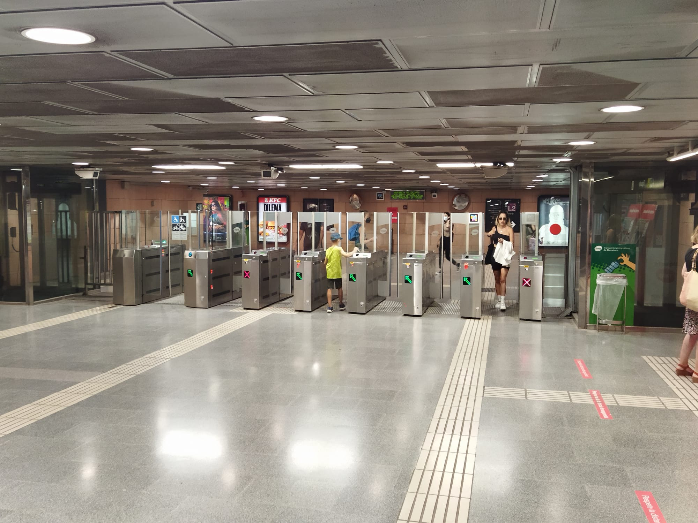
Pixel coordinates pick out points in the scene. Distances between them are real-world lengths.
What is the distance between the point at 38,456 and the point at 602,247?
725 centimetres

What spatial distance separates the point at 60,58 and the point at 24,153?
6073 millimetres

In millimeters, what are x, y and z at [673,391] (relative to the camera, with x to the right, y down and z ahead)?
(3023, 1212, 5086)

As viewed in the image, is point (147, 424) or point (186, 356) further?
point (186, 356)

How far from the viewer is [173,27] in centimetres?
226

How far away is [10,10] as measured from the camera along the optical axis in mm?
2070

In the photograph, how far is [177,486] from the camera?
3.25 metres

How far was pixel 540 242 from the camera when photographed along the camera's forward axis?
1923 centimetres

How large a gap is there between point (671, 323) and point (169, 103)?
724 cm

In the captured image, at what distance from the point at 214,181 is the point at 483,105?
13020mm

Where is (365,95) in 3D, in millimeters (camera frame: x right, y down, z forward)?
(111, -1114, 3656)

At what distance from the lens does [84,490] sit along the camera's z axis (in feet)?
10.6

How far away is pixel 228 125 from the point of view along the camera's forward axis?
5121 mm

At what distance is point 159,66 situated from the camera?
2918mm

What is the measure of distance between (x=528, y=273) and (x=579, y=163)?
6.17 feet

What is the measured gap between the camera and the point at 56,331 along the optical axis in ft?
25.3

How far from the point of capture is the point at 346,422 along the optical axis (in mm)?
4270

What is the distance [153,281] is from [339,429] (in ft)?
24.7

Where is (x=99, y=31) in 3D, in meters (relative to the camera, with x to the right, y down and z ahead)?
(-1.06, -0.99, 2.33)

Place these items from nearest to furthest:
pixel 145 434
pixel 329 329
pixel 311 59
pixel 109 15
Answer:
pixel 109 15
pixel 311 59
pixel 145 434
pixel 329 329

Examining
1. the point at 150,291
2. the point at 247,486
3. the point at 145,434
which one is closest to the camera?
the point at 247,486

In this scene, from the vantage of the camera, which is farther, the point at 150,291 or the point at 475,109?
the point at 150,291
